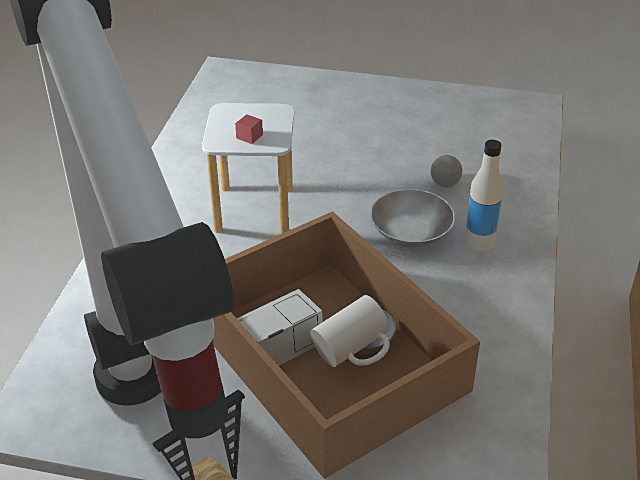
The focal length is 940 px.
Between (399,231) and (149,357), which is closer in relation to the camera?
(149,357)

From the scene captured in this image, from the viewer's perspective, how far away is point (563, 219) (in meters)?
2.880

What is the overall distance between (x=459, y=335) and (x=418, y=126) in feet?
2.542

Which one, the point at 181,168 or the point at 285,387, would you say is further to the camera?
the point at 181,168

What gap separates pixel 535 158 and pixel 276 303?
30.15 inches

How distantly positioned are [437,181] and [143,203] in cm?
111.7

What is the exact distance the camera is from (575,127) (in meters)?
3.265

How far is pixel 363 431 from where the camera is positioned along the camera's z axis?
55.56 inches

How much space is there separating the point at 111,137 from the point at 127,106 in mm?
53

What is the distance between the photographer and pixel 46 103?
3397mm

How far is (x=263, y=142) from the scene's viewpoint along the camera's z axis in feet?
5.735

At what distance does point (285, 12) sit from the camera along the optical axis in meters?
3.931

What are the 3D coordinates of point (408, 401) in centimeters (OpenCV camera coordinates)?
(13.6, 24.9, 144.2)

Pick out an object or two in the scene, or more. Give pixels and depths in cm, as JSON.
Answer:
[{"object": "mug", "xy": [352, 333], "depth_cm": 151.5}, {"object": "box", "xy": [284, 326], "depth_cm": 155.2}]

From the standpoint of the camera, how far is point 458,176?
194.0cm

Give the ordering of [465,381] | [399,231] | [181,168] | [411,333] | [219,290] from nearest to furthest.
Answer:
[219,290]
[465,381]
[411,333]
[399,231]
[181,168]

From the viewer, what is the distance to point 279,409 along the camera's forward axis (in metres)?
1.469

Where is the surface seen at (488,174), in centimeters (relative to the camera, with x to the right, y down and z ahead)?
(30.9, -12.0, 171.4)
